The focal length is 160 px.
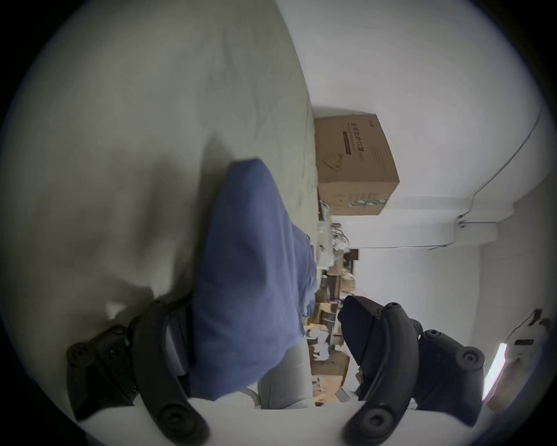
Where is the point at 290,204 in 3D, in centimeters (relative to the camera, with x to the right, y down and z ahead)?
(2.1, -3.4, 29.9)

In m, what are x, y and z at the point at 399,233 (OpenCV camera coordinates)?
(2.305, 0.183, 2.594)

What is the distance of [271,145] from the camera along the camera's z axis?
0.687 feet

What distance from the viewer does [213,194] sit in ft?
0.35

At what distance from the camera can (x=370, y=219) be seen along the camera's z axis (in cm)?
278.0

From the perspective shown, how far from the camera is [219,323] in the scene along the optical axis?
7.4cm

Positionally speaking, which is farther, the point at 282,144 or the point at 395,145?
the point at 395,145

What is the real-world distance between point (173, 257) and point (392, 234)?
3.39 m

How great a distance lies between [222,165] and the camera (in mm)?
112

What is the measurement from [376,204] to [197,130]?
47.43 inches

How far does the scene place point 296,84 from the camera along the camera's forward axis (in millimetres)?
429

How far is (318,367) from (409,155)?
3478 mm

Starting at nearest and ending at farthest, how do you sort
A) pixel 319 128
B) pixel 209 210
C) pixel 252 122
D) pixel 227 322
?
pixel 227 322 → pixel 209 210 → pixel 252 122 → pixel 319 128

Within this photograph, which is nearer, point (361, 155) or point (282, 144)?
point (282, 144)

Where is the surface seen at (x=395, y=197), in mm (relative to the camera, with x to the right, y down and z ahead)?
(1758, -401, 2058)

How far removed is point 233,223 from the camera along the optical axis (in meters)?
0.09

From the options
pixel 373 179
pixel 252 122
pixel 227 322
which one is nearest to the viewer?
pixel 227 322

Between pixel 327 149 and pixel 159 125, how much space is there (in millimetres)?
1043

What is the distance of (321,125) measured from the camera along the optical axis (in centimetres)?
102.5

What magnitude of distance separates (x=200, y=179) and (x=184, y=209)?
23mm

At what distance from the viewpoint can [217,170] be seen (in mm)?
108

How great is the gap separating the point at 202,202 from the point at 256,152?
0.315 feet
